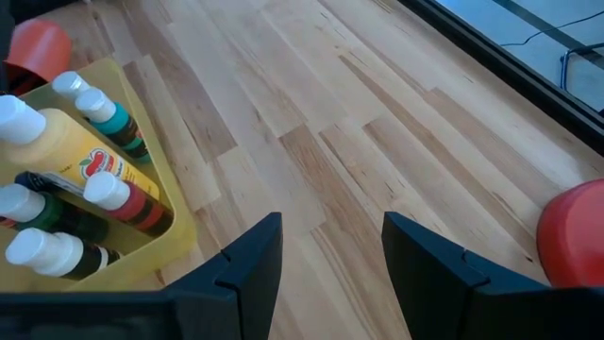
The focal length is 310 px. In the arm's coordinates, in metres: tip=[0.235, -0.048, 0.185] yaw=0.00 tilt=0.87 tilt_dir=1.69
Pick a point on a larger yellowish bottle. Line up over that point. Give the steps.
Larger yellowish bottle: at (51, 145)
Going straight down, the gripper lands at: (350, 293)
Gap right in the image ~ -0.208 m
Gap up in the image ~ 0.085 m
Image right, in the arm's axes = (cos(yaw), sin(yaw)) = (cos(0.00), sin(0.00)) = (1.000, 0.000)
Image up, in the arm's axes = (-sin(yaw), cos(yaw)) = (0.000, 1.000)
Move = gap right * image right + gap up * image up = -0.208 * (1.000, 0.000) + 0.085 * (0.000, 1.000) = (-0.208, 0.085) m
Target = tip + move = (0.235, -0.048) + (-0.208, 0.085) = (0.027, 0.037) m
Distance to move = sqrt((-0.208)**2 + 0.085**2) = 0.225 m
Lined up before moving (within 0.02 m)? 0.225 >= 0.02, so no
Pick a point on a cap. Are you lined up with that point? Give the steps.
Cap: at (22, 119)
Going straight down, the gripper lands at: (350, 293)
Gap right in the image ~ -0.210 m
Gap up in the image ~ 0.092 m
Image right, in the arm's axes = (cos(yaw), sin(yaw)) = (cos(0.00), sin(0.00)) = (1.000, 0.000)
Image up, in the arm's axes = (-sin(yaw), cos(yaw)) = (0.000, 1.000)
Move = gap right * image right + gap up * image up = -0.210 * (1.000, 0.000) + 0.092 * (0.000, 1.000) = (-0.210, 0.092) m
Target = tip + move = (0.235, -0.048) + (-0.210, 0.092) = (0.025, 0.044) m
Distance to move = sqrt((-0.210)**2 + 0.092**2) = 0.229 m
Lined up (within 0.02 m)? 0.229 >= 0.02, so no
